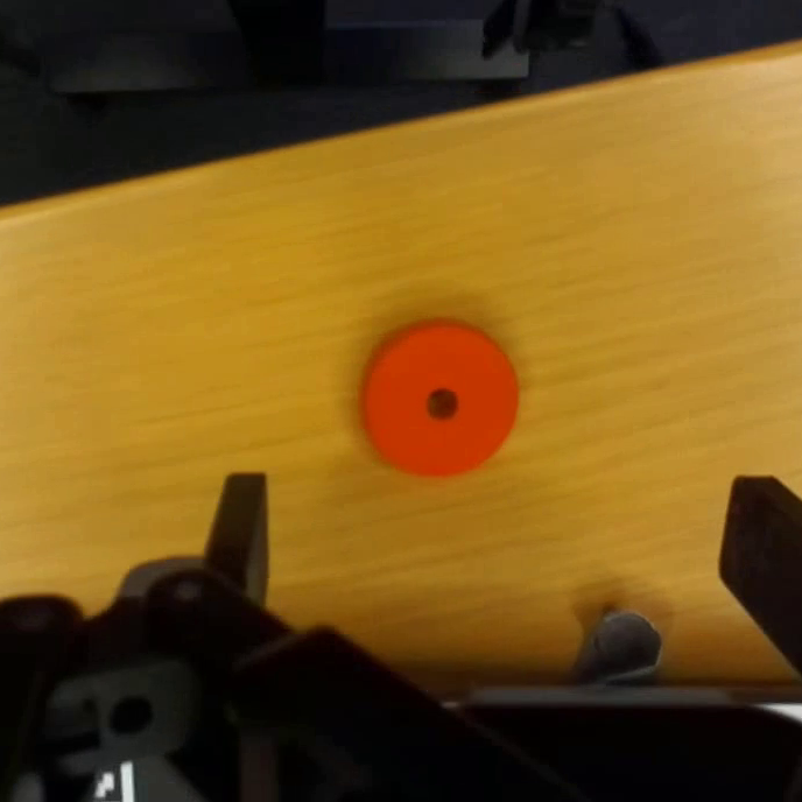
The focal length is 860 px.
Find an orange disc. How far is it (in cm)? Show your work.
Position in the image: (441, 374)
Endpoints: (363, 398), (518, 398)
Size in the image = 518 - 363 = 155 px
Actual size ≈ 3.6 cm
Distance = focal length · actual size / size in the image = 860 · 3.6 / 155 = 20.0 cm
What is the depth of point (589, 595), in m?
0.219
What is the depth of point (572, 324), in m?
0.205
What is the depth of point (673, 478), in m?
0.213
